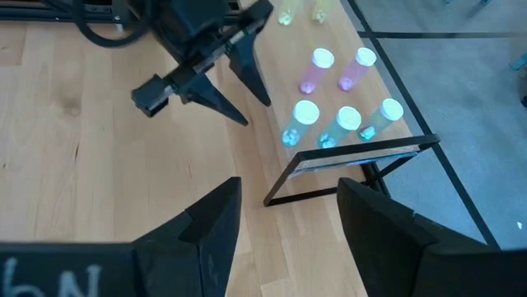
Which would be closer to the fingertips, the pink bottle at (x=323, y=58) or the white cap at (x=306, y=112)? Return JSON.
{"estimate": "white cap"}

